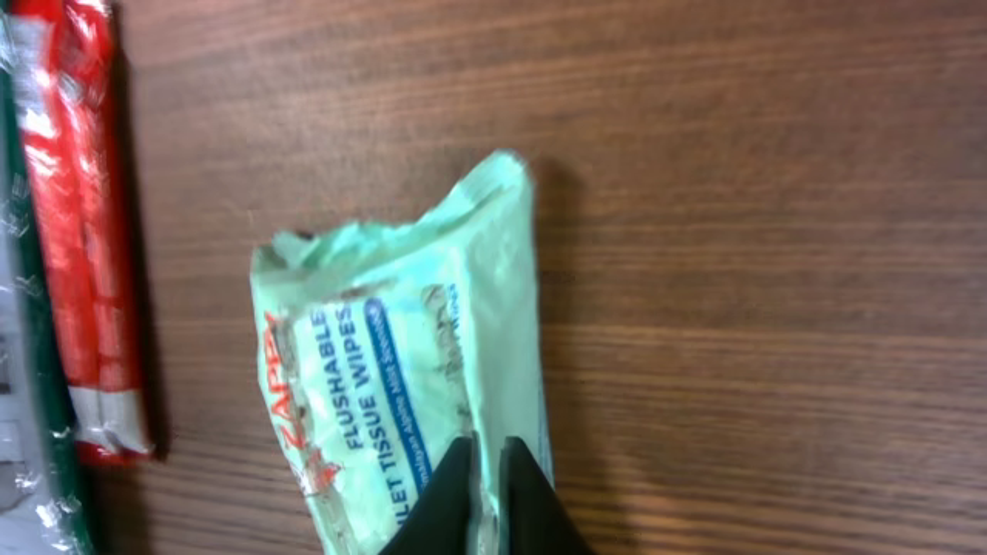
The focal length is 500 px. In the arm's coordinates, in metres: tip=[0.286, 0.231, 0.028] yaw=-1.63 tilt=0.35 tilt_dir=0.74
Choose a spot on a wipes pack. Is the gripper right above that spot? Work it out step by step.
Wipes pack: at (395, 306)
Going straight down, the gripper lands at: (506, 421)
Offset right in the picture ≈ -0.024 m
Offset up in the picture ≈ 0.026 m
Picture right, in the arm's axes = (cos(yaw), sin(yaw)) = (cos(-1.63), sin(-1.63)) = (-0.059, -0.998)
Picture up, in the arm's axes = (-sin(yaw), cos(yaw)) = (0.998, -0.059)
Move = offset right * picture right + offset up * picture up = -0.024 * (-0.059, -0.998) + 0.026 * (0.998, -0.059) = (0.027, 0.022) m
Target = tip + move = (0.286, 0.231) + (0.027, 0.022) = (0.313, 0.253) m
Length of the move = sqrt(0.027^2 + 0.022^2) = 0.035 m
Lined up (within 0.02 m)? 0.035 >= 0.02, so no
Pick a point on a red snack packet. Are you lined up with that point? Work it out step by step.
Red snack packet: at (67, 114)
Going straight down, the gripper lands at: (506, 421)
Offset right in the picture ≈ -0.139 m
Offset up in the picture ≈ 0.071 m
Picture right, in the arm's axes = (cos(yaw), sin(yaw)) = (cos(-1.63), sin(-1.63)) = (-0.059, -0.998)
Picture up, in the arm's axes = (-sin(yaw), cos(yaw)) = (0.998, -0.059)
Move = offset right * picture right + offset up * picture up = -0.139 * (-0.059, -0.998) + 0.071 * (0.998, -0.059) = (0.079, 0.135) m
Target = tip + move = (0.286, 0.231) + (0.079, 0.135) = (0.365, 0.366) m
Length of the move = sqrt(0.079^2 + 0.135^2) = 0.156 m
Lined up (within 0.02 m)? 0.156 >= 0.02, so no
